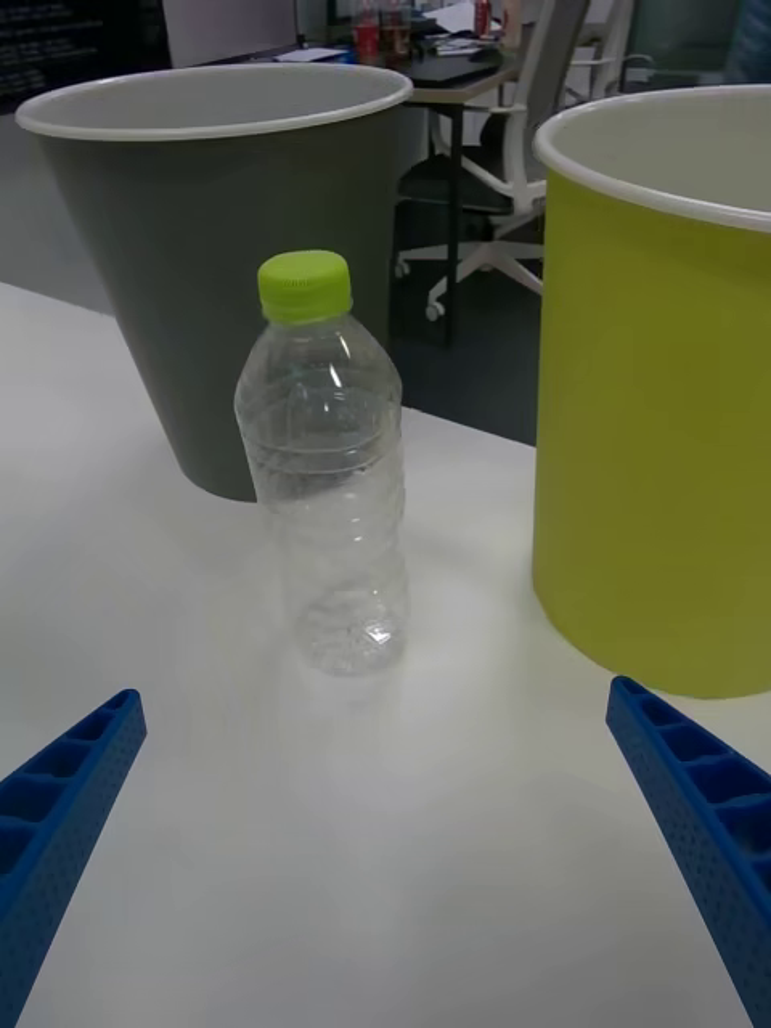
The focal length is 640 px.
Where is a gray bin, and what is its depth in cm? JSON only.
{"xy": [208, 241], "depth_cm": 30.1}
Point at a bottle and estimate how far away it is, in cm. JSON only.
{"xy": [330, 482], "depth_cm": 24.1}
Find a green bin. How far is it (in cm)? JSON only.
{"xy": [657, 418], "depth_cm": 21.8}
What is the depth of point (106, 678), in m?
0.333
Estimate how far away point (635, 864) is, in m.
0.255
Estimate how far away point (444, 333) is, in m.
2.178
